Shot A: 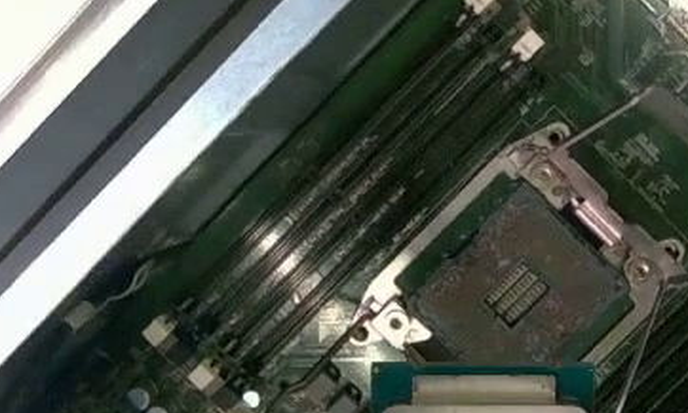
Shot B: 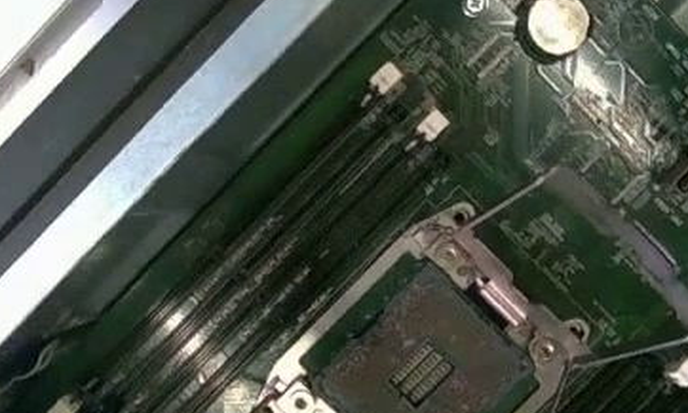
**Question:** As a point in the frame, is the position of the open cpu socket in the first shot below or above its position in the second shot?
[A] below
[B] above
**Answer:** B

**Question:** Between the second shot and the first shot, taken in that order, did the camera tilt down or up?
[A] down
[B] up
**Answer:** A

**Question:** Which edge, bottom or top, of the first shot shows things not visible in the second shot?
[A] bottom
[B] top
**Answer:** A

